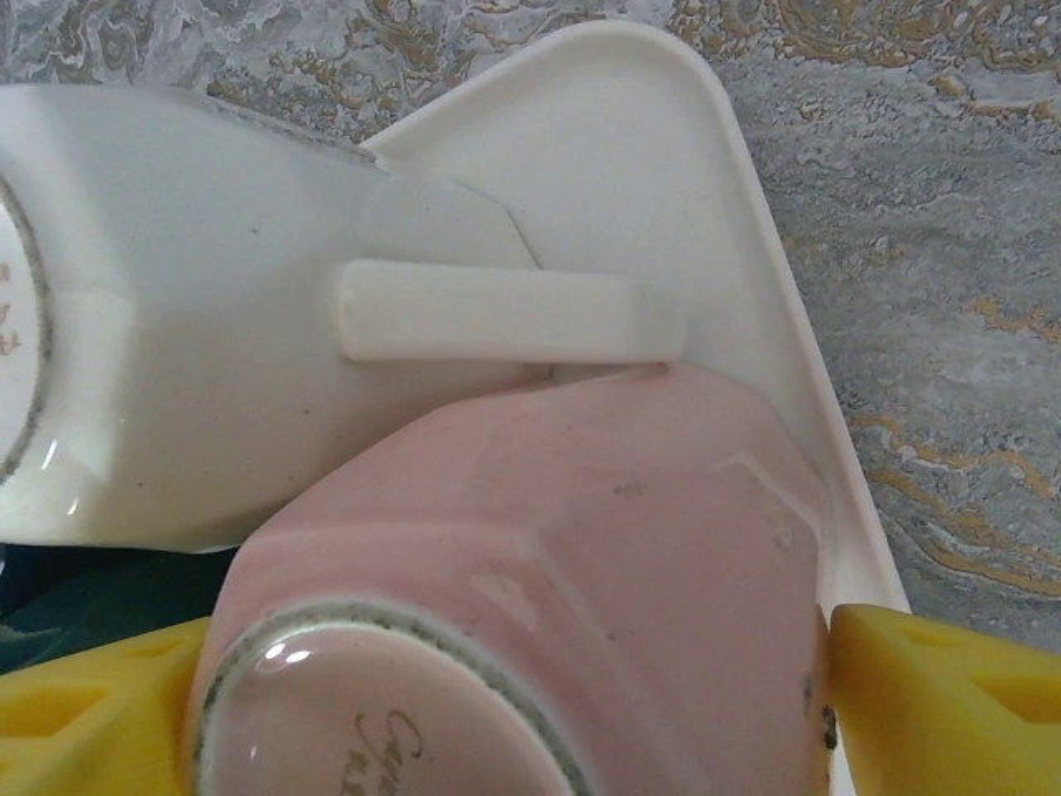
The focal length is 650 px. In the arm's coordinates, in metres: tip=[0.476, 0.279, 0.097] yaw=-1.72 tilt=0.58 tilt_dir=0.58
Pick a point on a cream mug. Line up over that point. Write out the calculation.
Cream mug: at (183, 332)
Spot straight below the gripper: (540, 643)
Gap right in the picture ≈ -0.032 m
Gap up in the picture ≈ 0.045 m
Picture right, in the arm's axes = (cos(yaw), sin(yaw)) = (cos(-1.72), sin(-1.72)) = (-0.149, -0.989)
Picture up, in the arm's axes = (-sin(yaw), cos(yaw)) = (0.989, -0.149)
Move = gap right · picture right + gap up · picture up = -0.032 · (-0.149, -0.989) + 0.045 · (0.989, -0.149) = (0.049, 0.025) m
Target = tip + move = (0.476, 0.279) + (0.049, 0.025) = (0.525, 0.304) m
Length of the move = √(0.049² + 0.025²) = 0.055 m
Lined up before moving (within 0.02 m)? 0.055 ≥ 0.02, so no
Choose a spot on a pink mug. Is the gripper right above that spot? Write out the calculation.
Pink mug: at (547, 564)
Spot straight below the gripper: (540, 643)
Gap right in the picture ≈ 0.015 m
Gap up in the picture ≈ 0.022 m
Picture right, in the arm's axes = (cos(yaw), sin(yaw)) = (cos(-1.72), sin(-1.72)) = (-0.149, -0.989)
Picture up, in the arm's axes = (-sin(yaw), cos(yaw)) = (0.989, -0.149)
Move = gap right · picture right + gap up · picture up = 0.015 · (-0.149, -0.989) + 0.022 · (0.989, -0.149) = (0.020, -0.018) m
Target = tip + move = (0.476, 0.279) + (0.020, -0.018) = (0.496, 0.261) m
Length of the move = √(0.020² + (-0.018)²) = 0.027 m
Lined up (within 0.02 m)? 0.027 ≥ 0.02, so no
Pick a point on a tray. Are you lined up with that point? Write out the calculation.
Tray: at (730, 216)
Spot straight below the gripper: (540, 643)
Gap right in the picture ≈ 0.019 m
Gap up in the picture ≈ 0.076 m
Picture right, in the arm's axes = (cos(yaw), sin(yaw)) = (cos(-1.72), sin(-1.72)) = (-0.149, -0.989)
Picture up, in the arm's axes = (-sin(yaw), cos(yaw)) = (0.989, -0.149)
Move = gap right · picture right + gap up · picture up = 0.019 · (-0.149, -0.989) + 0.076 · (0.989, -0.149) = (0.072, -0.030) m
Target = tip + move = (0.476, 0.279) + (0.072, -0.030) = (0.548, 0.249) m
Length of the move = √(0.072² + (-0.030)²) = 0.078 m
Lined up (within 0.02 m)? 0.078 ≥ 0.02, so no
